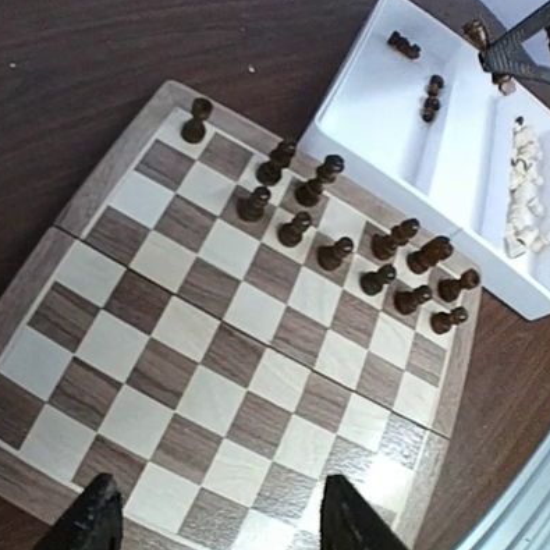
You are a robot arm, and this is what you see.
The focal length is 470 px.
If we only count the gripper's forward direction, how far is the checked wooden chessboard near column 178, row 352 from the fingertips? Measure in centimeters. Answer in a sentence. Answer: Looking down the gripper's axis, the fingertips are behind the checked wooden chessboard near column 178, row 352 by 14.4 cm.
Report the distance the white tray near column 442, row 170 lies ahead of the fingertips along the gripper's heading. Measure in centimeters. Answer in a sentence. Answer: The gripper's remaining advance to be level with the white tray near column 442, row 170 is 33.1 cm.
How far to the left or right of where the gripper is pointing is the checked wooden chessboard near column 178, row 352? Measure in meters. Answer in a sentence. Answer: The lateral shift required before the jaws line up with the checked wooden chessboard near column 178, row 352 is 0.024 m to the left.
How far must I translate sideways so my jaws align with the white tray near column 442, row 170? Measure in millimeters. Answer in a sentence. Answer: Seen from the wrist camera, the white tray near column 442, row 170 is offset from the fingertips by 202 mm to the right.
